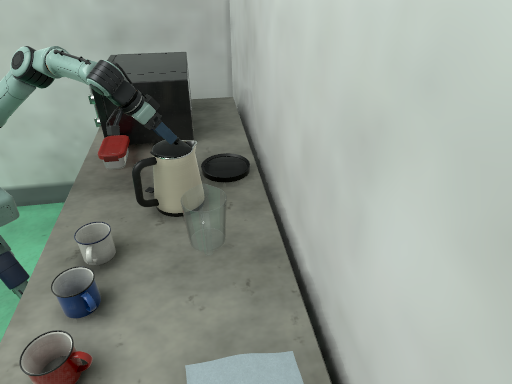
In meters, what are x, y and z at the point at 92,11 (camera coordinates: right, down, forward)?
(-0.877, -0.968, 1.923)

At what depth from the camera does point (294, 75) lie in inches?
33.54

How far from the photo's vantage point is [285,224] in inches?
43.49

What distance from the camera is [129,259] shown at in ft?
3.13

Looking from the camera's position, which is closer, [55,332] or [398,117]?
[398,117]

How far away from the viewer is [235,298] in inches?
33.41

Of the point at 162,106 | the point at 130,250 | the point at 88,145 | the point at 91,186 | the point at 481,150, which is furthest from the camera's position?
the point at 88,145

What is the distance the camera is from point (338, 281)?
0.69 meters

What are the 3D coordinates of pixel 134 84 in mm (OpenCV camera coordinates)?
(-457, -405, 1349)

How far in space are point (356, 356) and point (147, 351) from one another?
41.5 cm

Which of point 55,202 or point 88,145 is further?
point 55,202

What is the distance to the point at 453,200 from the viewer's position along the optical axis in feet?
1.14

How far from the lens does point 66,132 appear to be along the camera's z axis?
7.413 ft

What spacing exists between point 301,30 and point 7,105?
2.761 ft

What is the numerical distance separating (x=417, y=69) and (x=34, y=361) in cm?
79.9

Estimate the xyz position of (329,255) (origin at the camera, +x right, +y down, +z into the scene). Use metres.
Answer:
(0.148, 0.128, 0.723)

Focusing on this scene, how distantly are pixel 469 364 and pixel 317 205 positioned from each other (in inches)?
17.80

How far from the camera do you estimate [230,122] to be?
1708mm

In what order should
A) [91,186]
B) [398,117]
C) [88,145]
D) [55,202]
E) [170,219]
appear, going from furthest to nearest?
[55,202], [88,145], [91,186], [170,219], [398,117]

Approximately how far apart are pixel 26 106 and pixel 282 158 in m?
1.84

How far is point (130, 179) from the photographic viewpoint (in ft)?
4.21

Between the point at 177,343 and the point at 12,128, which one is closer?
the point at 177,343

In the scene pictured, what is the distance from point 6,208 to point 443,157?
1.26 metres
